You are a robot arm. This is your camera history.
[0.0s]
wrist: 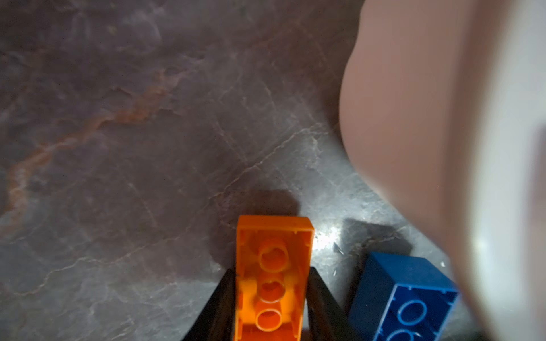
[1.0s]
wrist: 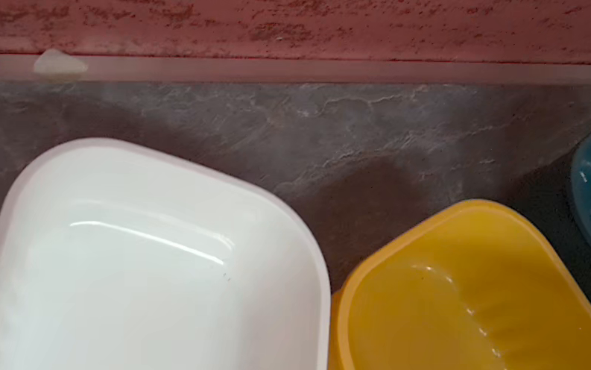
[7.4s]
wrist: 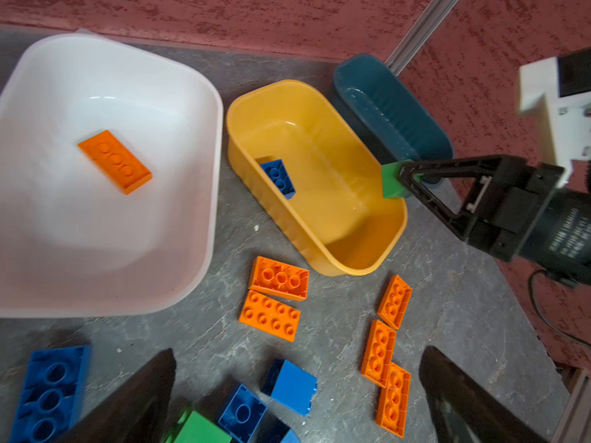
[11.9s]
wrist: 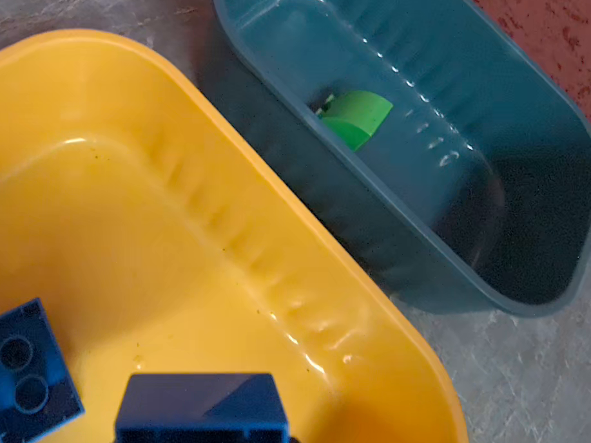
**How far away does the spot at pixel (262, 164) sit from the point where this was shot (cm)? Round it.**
19

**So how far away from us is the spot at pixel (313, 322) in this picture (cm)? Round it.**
23

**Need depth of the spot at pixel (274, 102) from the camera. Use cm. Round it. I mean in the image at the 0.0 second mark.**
8

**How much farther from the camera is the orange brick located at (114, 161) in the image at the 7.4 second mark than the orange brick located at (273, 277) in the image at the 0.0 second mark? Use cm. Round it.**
18

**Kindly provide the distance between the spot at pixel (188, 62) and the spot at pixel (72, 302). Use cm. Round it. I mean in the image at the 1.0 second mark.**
20

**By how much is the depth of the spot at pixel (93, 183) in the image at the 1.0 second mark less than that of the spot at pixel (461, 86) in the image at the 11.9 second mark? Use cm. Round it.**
9

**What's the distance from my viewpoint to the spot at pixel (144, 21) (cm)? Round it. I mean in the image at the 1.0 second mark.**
35

